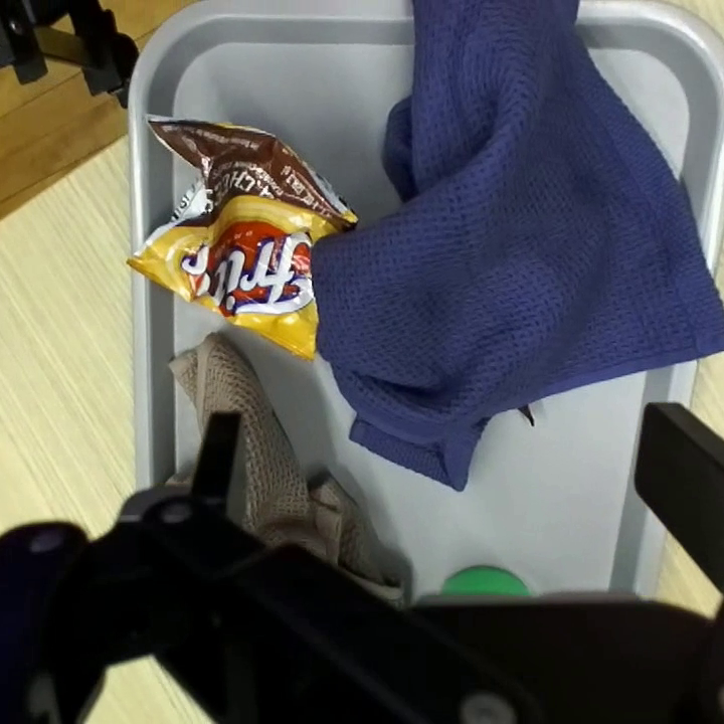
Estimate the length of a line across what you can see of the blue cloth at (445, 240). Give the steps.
Real size ≈ 17.9 cm
Edges: (318, 307), (649, 134)
Size in the image = √((649 - 318)² + (307 - 134)²) = 373 px
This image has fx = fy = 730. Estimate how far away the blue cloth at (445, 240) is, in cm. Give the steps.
Distance from the camera = focal length · real size / size in the image = 730 · 17.9 / 373 = 35.0 cm
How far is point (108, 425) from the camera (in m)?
0.473
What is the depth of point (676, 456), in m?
0.143
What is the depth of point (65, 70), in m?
1.179
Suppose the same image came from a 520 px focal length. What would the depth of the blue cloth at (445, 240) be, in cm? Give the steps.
Distance from the camera = focal length · real size / size in the image = 520 · 17.9 / 373 = 25.0 cm
